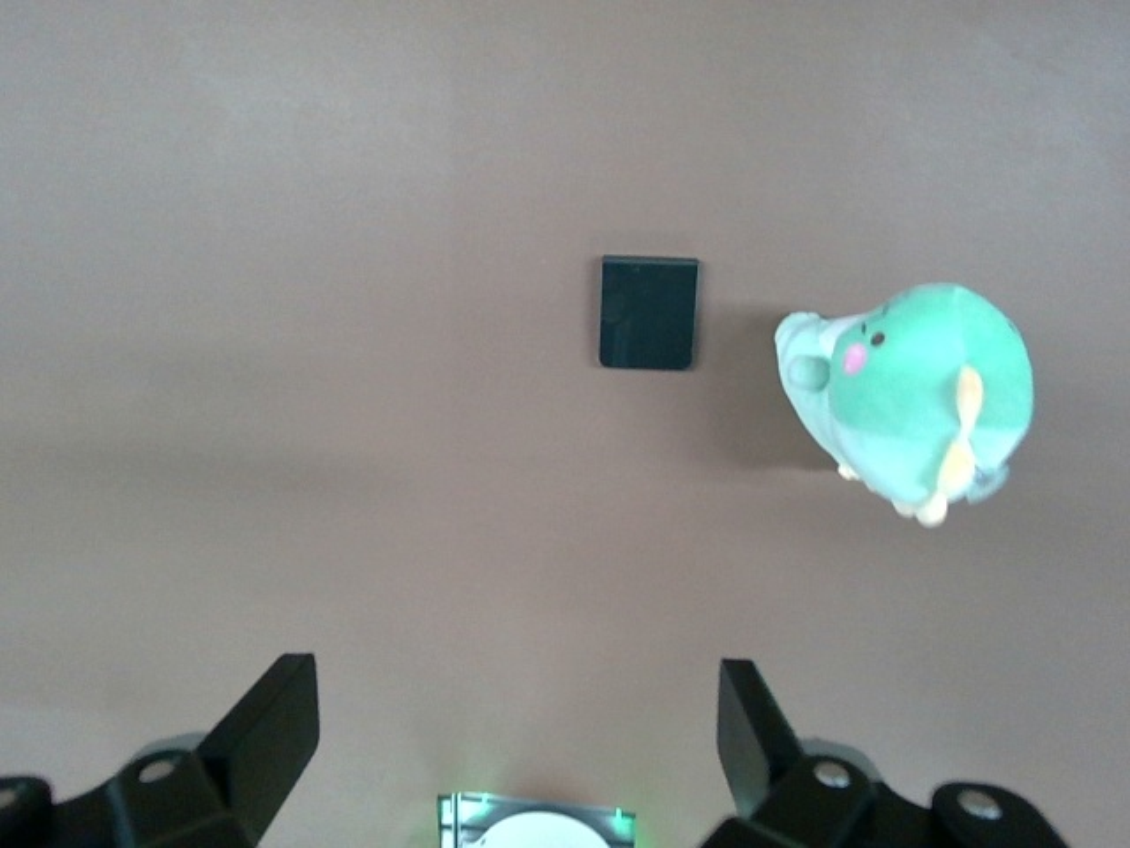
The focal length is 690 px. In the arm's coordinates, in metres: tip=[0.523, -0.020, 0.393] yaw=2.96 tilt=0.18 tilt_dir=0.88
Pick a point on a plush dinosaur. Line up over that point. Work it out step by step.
Plush dinosaur: pixel (911, 389)
Spot straight below the gripper: (593, 368)
Error right in the picture ≈ 0.175 m
Error up in the picture ≈ 0.022 m, ignoring height (the point only appears below the landing spot because of the viewpoint)
Picture right, in the arm's axes = (cos(yaw), sin(yaw)) = (cos(2.96), sin(2.96)) = (-0.984, 0.181)
Picture up, in the arm's axes = (-sin(yaw), cos(yaw)) = (-0.181, -0.984)
Move = error right × picture right + error up × picture up = 0.175 × (-0.984, 0.181) + 0.022 × (-0.181, -0.984) = (-0.176, 0.010) m
Target = tip + move = (0.523, -0.020) + (-0.176, 0.010) = (0.347, -0.010) m
Length of the move = √((-0.176)² + 0.010²) = 0.176 m
Lined up already (within 0.02 m)? 0.176 ≥ 0.02, so no
